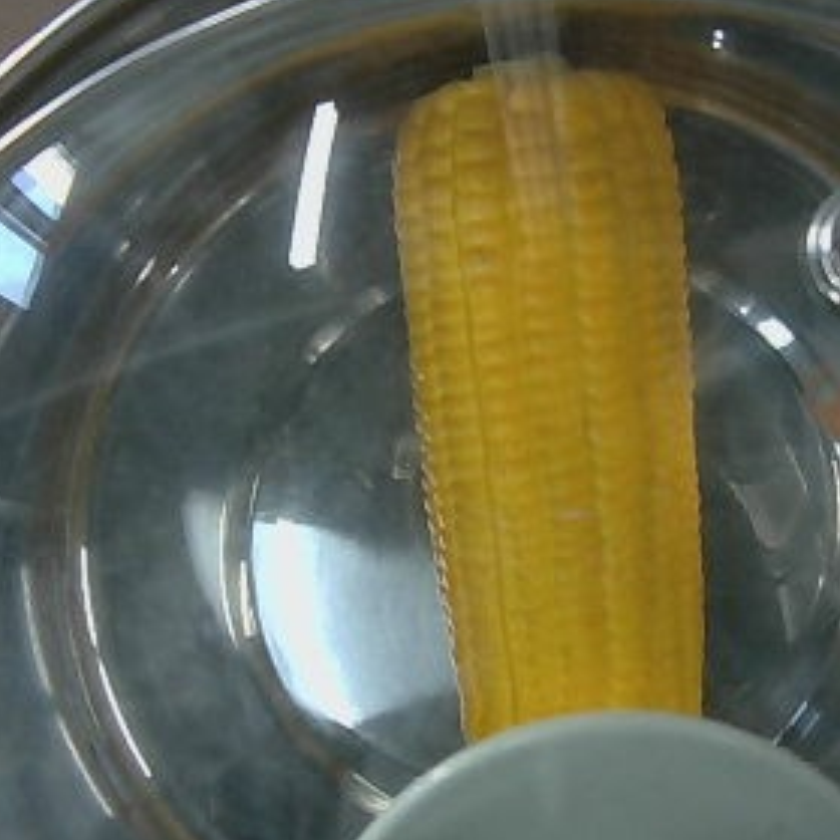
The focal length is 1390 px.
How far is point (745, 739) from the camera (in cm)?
15.1
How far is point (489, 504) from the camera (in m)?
0.235
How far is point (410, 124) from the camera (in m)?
0.230
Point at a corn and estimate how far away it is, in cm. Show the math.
Pixel: (537, 188)
Edge pixels: (417, 408), (690, 381)
Size in the image = √((690 − 417)² + (408 − 381)²) = 274 px
True size ≈ 4.7 cm
Depth = focal length × true size ÷ size in the image = 1390 × 4.7 ÷ 274 = 23.8 cm
